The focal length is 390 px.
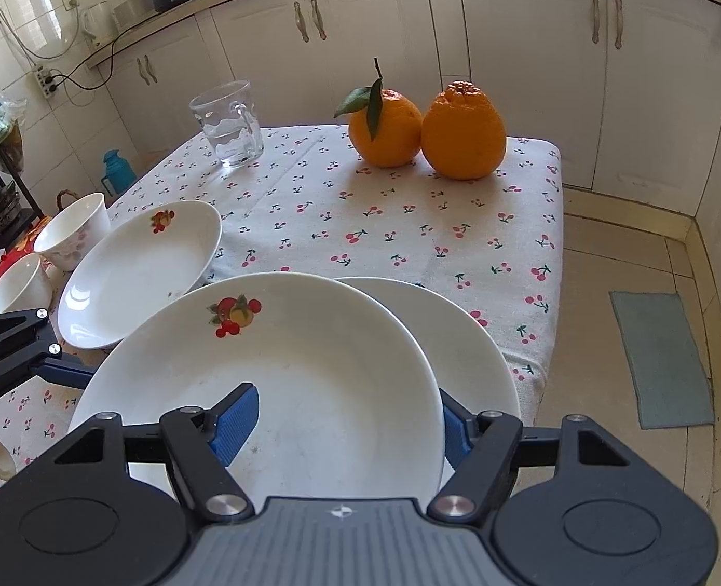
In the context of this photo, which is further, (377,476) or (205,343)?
(205,343)

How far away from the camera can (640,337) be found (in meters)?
0.753

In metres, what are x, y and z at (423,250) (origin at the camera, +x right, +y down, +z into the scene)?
(0.048, -0.032, 0.289)

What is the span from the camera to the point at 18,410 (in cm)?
24.0

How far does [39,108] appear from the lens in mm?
1121

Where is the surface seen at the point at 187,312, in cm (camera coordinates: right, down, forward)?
(-8.5, 0.9, 17.7)

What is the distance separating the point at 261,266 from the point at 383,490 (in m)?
0.229

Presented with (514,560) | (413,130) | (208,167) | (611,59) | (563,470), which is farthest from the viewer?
(611,59)

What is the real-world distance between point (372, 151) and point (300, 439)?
0.954ft

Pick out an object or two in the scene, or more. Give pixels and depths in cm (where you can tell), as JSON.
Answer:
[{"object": "glass mug", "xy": [228, 124]}, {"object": "held plate", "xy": [272, 379], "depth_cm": 16.5}]

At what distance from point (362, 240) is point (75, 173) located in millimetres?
1813

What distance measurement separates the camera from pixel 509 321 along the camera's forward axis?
232mm

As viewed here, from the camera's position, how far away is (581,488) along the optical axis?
5.5cm

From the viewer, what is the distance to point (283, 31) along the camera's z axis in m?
0.997

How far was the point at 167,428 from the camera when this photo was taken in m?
0.078

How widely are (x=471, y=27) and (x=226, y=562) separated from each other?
109.5 cm

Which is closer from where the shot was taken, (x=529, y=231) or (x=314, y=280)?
(x=314, y=280)

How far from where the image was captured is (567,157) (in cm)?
95.6
